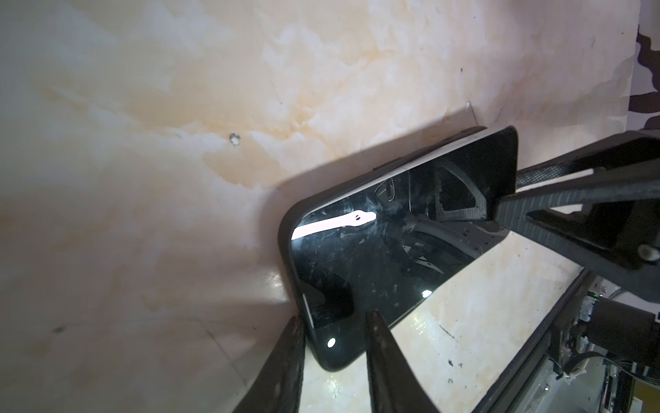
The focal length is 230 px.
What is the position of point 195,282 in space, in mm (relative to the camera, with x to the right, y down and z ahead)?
(-46, 26, 76)

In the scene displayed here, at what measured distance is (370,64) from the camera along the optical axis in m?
0.10

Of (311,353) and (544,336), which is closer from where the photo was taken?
(311,353)

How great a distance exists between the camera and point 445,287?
15.6 cm

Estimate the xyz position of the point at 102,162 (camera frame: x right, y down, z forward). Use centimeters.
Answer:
(-6.1, -0.8, 6.1)

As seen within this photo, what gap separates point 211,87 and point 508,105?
8.05 inches

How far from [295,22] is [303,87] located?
0.02 meters

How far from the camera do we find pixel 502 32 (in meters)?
0.16

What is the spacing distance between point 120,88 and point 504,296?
0.28m

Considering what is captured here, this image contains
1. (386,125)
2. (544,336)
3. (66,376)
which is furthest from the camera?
(544,336)

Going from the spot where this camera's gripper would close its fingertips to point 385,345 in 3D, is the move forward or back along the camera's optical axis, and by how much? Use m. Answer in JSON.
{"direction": "back", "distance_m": 0.021}

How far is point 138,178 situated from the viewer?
6.5 cm

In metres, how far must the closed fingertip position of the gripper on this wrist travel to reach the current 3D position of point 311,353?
0.02

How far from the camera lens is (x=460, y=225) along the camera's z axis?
0.13 metres

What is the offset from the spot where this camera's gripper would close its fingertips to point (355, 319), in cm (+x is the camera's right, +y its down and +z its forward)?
(1.0, -0.1, 0.7)

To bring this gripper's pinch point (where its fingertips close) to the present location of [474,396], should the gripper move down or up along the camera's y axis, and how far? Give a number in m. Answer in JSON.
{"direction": "down", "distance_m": 0.109}

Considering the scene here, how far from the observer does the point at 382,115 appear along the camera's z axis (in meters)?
0.11

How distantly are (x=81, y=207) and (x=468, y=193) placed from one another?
0.511 feet

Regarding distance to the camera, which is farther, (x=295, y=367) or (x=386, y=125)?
(x=386, y=125)

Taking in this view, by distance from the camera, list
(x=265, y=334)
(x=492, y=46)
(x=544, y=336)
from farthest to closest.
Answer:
(x=544, y=336) > (x=492, y=46) > (x=265, y=334)

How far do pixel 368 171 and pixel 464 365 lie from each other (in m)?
0.18

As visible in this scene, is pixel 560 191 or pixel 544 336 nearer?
pixel 560 191

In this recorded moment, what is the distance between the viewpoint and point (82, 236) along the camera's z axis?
6.0cm

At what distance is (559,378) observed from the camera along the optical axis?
30.1 centimetres

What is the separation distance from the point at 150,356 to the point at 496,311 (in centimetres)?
24.5

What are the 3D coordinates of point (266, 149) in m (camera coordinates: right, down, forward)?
(-0.024, -0.016, 0.083)

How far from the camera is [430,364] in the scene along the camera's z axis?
0.512 ft
